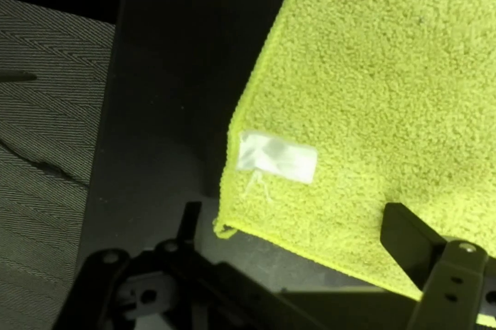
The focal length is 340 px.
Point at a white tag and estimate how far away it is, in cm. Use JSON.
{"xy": [277, 157], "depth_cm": 16.4}
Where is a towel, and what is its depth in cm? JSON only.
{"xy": [370, 115], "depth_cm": 15.3}
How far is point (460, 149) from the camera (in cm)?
15.2
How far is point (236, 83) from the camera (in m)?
0.16
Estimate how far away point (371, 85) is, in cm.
14.9
